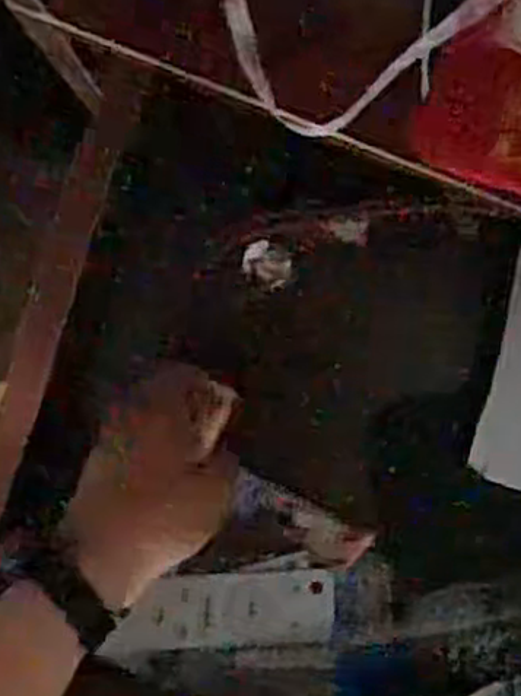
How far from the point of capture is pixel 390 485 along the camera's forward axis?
54.8 centimetres

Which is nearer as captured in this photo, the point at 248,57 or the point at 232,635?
the point at 248,57

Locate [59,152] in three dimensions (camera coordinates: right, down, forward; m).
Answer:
(-0.084, -0.081, 0.449)

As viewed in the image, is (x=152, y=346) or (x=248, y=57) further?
(x=152, y=346)

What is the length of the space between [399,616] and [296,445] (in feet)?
0.359

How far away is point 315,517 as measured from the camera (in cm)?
55.2

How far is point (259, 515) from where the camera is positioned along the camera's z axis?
550 millimetres

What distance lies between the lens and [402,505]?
548 mm

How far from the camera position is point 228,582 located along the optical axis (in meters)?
0.547

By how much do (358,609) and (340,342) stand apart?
0.147 meters

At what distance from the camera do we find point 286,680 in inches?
21.51

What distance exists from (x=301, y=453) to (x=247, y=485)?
0.111 ft

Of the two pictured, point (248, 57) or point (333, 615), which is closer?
point (248, 57)

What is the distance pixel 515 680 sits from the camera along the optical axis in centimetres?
52.3

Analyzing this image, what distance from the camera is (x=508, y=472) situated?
53.0 cm

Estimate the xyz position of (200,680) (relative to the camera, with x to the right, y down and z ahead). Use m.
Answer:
(-0.033, 0.179, 0.540)

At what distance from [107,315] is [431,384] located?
17.2cm

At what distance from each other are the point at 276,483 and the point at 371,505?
5.3 cm

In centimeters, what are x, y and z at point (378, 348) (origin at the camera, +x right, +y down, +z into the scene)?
(6.3, 0.0, 54.2)

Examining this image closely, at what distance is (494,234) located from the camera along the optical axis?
51.4 cm
